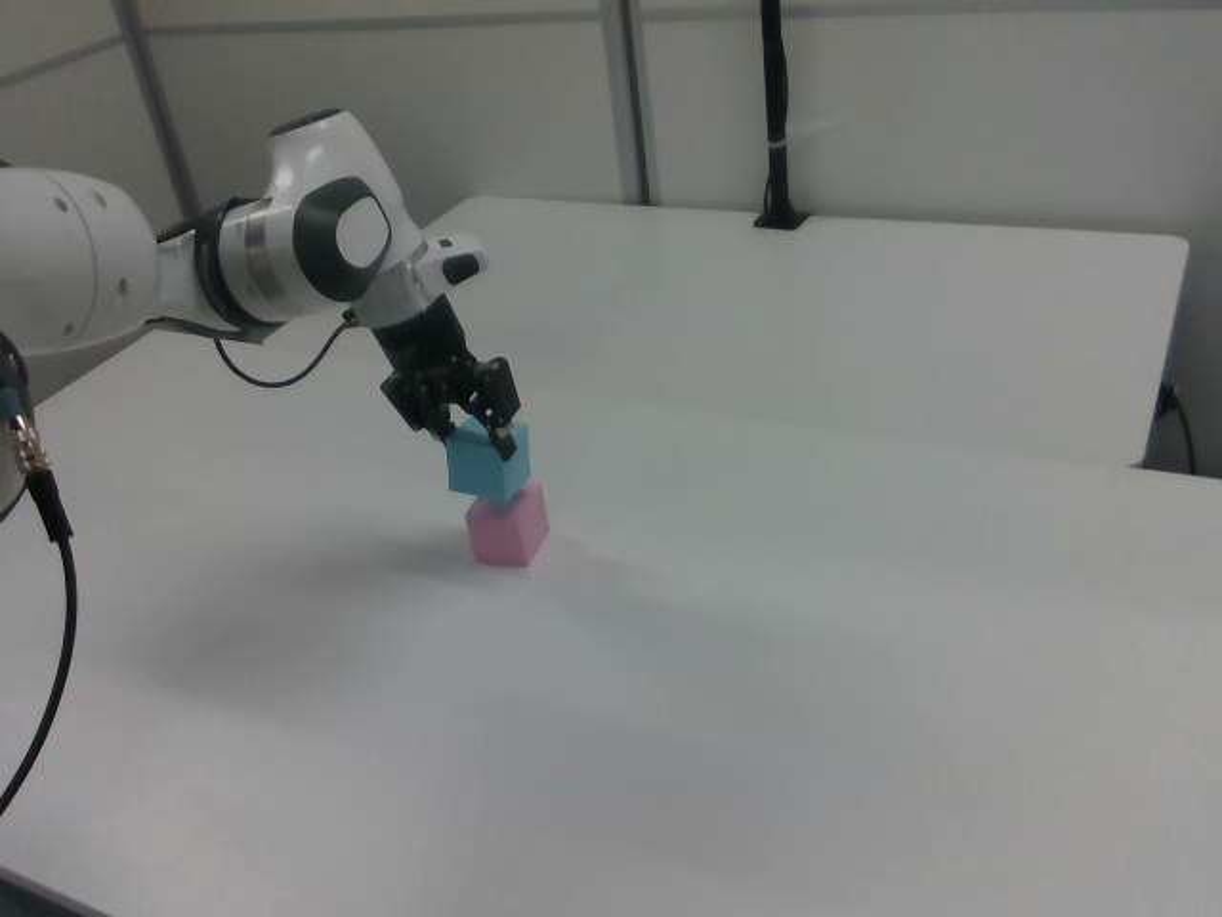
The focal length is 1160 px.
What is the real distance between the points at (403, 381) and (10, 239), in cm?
49.2
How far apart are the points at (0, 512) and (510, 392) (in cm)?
54.2
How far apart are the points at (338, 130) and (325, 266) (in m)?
0.13
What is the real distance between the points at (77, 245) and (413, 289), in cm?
36.6
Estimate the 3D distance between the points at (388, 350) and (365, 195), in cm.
16.2
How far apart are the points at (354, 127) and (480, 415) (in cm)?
28.3
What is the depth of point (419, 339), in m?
1.03
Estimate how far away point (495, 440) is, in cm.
110.6
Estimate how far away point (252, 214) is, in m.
0.91
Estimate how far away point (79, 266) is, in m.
0.67
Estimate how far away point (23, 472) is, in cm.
59.6
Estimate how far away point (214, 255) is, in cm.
91.0
